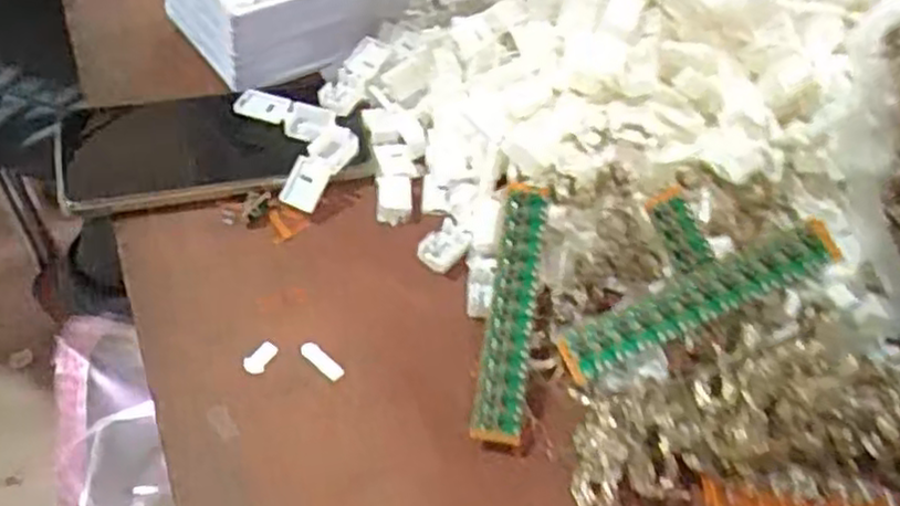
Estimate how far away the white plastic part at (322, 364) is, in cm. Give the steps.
Opposite edges: (302, 344), (340, 378)
Actual size ≈ 2.5 cm
Size in the image = √((340 - 302)² + (378 - 344)²) = 51 px
Focal length ≈ 810 px
Distance from the camera = focal length × actual size / size in the image = 810 × 2.5 / 51 = 39.7 cm
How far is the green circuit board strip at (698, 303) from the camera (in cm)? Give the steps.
Opposite edges: (564, 363), (831, 236)
Actual size ≈ 13.0 cm
Size in the image = √((831 - 564)² + (363 - 236)²) = 296 px
Distance from the camera = focal length × actual size / size in the image = 810 × 13.0 / 296 = 35.6 cm
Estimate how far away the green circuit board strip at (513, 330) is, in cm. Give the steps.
Opposite edges: (532, 186), (493, 443)
Actual size ≈ 12.4 cm
Size in the image = √((532 - 493)² + (443 - 186)²) = 260 px
Distance from the camera = focal length × actual size / size in the image = 810 × 12.4 / 260 = 38.6 cm
